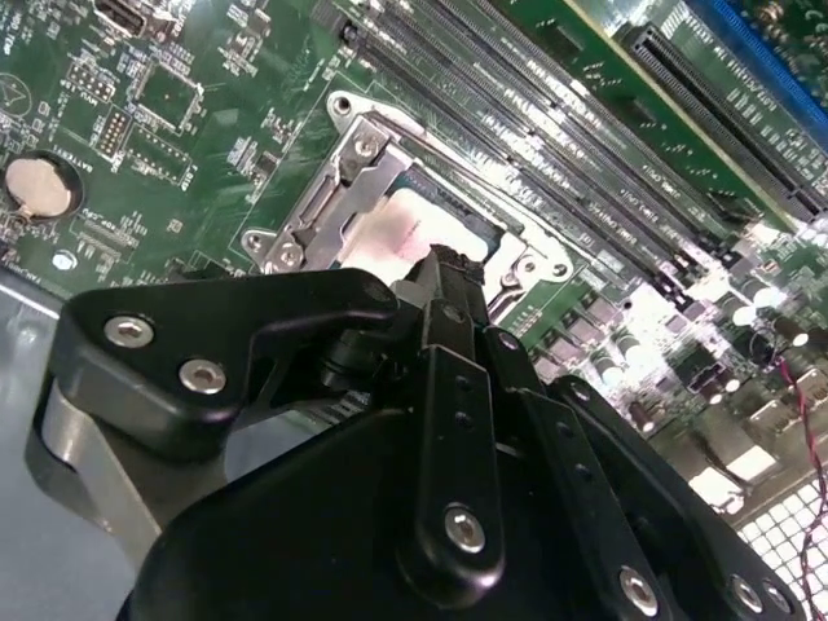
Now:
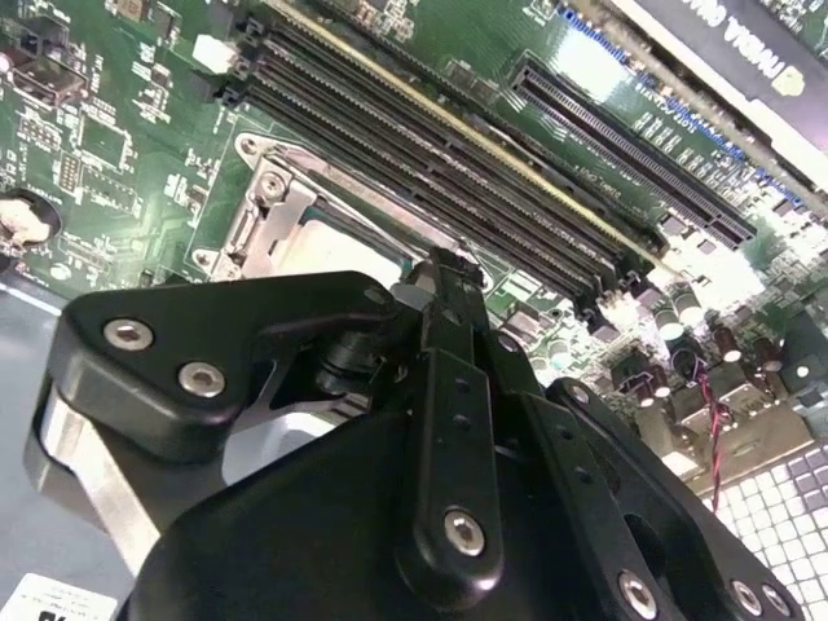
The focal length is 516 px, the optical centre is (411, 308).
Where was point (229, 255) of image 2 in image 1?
[293, 233]
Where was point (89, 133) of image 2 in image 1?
[153, 85]
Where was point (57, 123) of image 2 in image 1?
[116, 71]
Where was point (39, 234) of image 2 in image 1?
[55, 206]
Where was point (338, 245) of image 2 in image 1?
[426, 217]
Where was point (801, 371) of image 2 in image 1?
out of view
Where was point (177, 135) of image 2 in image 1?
[260, 91]
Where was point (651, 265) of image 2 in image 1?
[738, 239]
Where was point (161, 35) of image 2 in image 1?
out of view
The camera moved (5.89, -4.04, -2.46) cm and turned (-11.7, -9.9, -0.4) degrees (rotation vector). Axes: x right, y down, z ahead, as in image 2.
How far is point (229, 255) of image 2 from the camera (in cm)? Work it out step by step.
In image 1: (293, 233)
Lens distortion: small
With the camera's turn undone = (293, 233) rotated by (11.7, 9.9, 0.4) degrees = (382, 123)
Parallax in x = 382 − 229 = 153 px
Pixels from centre = 382 − 411 = -29 px
Depth = (focal length × move right − pixels from centre × move ahead) ÷ parallax = (516 × 5.89 − (-29) × (-2.46)) ÷ 153 = (3039.24 − 71.34) ÷ 153 = 2967.9 ÷ 153 = 19.4 cm
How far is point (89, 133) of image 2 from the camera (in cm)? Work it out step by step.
In image 1: (153, 85)
Lens distortion: small
With the camera's turn undone = (153, 85) rotated by (11.7, 9.9, 0.4) degrees = (236, -33)
Parallax in y = -33 − 133 = -166 px
Pixels from centre = -33 − 308 = -341 px
Depth = (focal length × move down − pixels from centre × move ahead) ÷ parallax = (516 × (-4.04) − (-341) × (-2.46)) ÷ (-166) = (-2084.64 − 838.86) ÷ (-166) = -2923.5 ÷ (-166) = 17.6 cm
